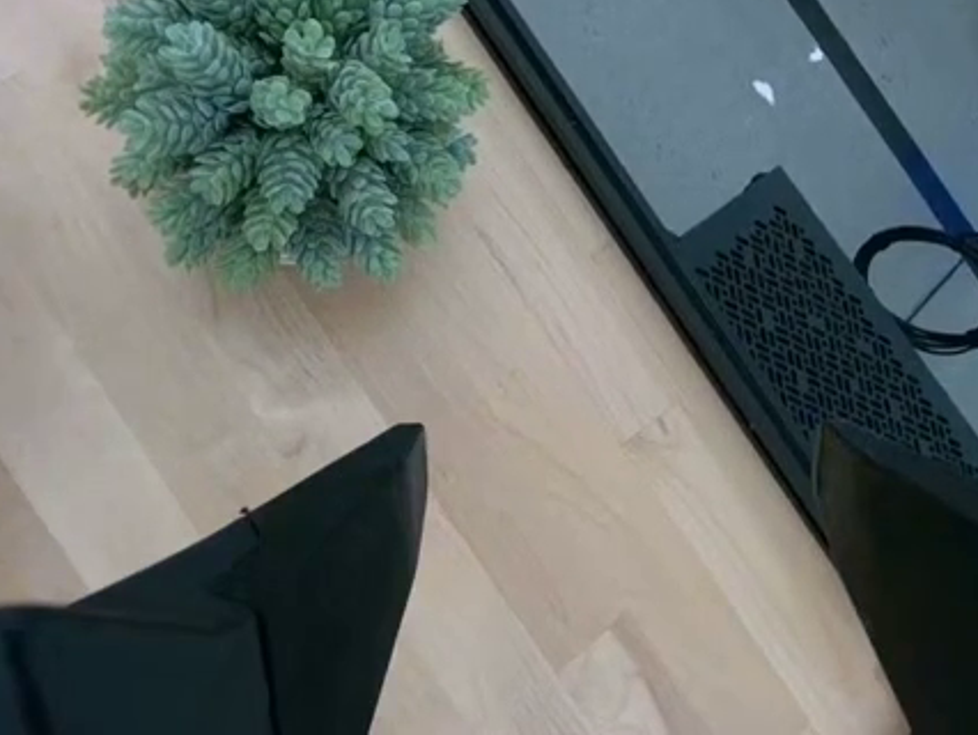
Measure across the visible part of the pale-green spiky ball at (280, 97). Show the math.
Actual span ≈ 15.0 cm
Edge pixels: (83, 97), (483, 97)
Span in pixels = 483 - 83 = 400 px
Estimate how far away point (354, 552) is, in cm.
7.6
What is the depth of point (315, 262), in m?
0.280
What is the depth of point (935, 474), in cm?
8.5
